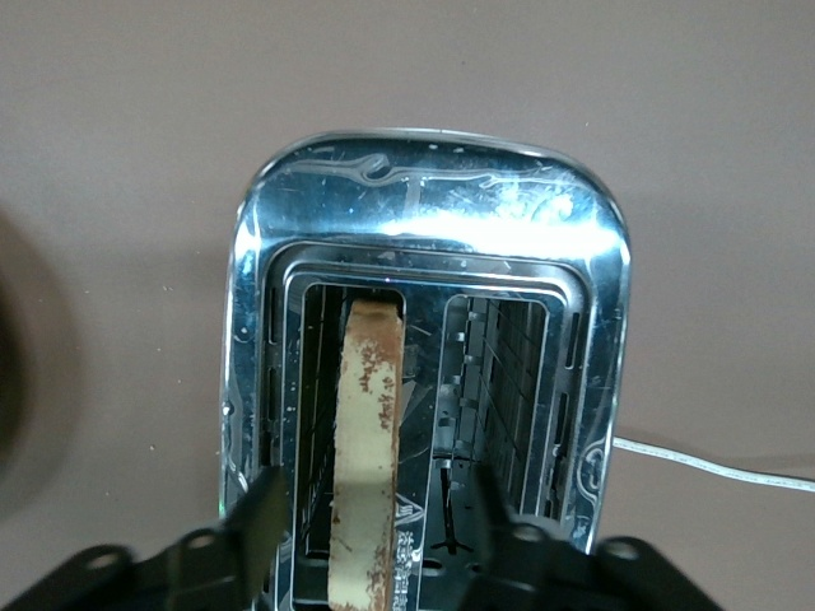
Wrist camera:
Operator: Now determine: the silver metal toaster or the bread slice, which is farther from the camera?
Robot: The silver metal toaster.
